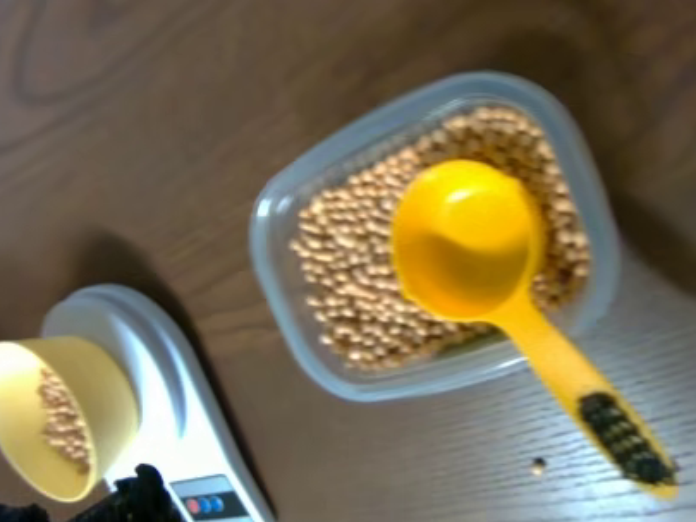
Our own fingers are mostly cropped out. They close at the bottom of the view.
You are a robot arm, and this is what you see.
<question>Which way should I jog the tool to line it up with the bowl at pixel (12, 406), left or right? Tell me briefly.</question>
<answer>Left, no doubt.</answer>
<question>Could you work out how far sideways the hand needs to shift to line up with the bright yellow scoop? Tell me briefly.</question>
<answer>1.6 cm right, roughly.</answer>
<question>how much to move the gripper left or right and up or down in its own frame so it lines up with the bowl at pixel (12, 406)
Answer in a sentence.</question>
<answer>The alignment correction needed for the bowl at pixel (12, 406) in the gripper's own frame is 30.5 cm left and 16.6 cm down.</answer>
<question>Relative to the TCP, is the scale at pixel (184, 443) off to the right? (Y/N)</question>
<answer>N</answer>
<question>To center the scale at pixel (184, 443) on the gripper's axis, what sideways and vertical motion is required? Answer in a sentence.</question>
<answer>The gripper should go 17.8 cm left and 19.2 cm down.</answer>
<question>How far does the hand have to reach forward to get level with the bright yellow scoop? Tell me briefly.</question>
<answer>The bright yellow scoop: 15.0 cm.</answer>
